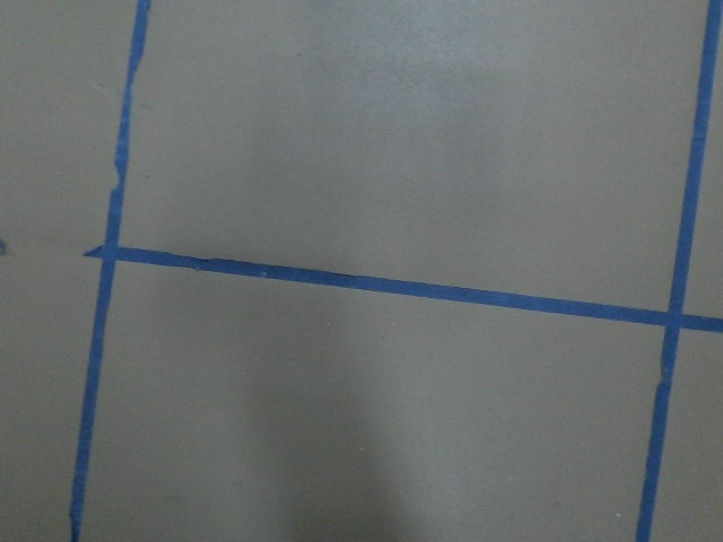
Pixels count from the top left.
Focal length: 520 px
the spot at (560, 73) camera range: 0.36 meters
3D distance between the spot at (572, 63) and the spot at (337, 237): 0.20 meters
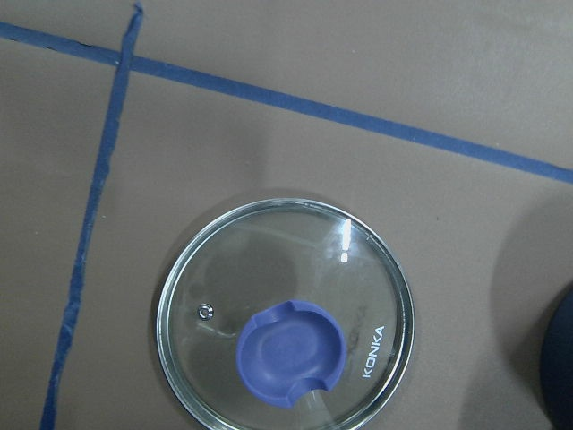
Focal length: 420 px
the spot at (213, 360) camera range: 0.28 meters
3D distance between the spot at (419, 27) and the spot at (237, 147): 0.15 meters
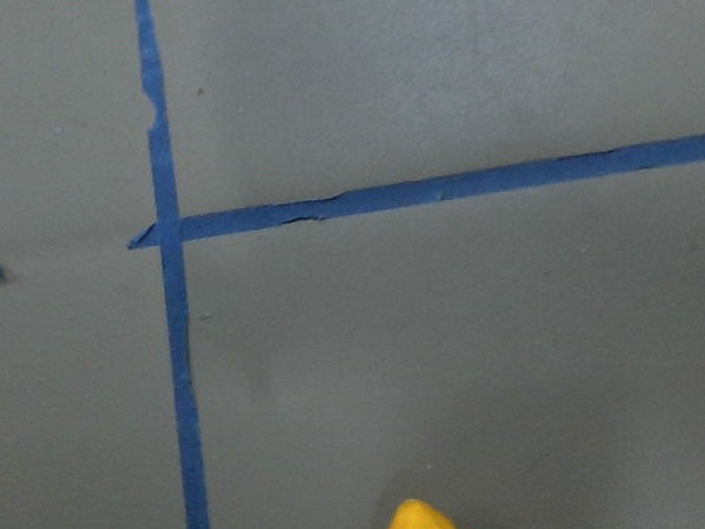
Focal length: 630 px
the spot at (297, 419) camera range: 0.25 meters
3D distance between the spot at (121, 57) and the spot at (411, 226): 0.15 meters
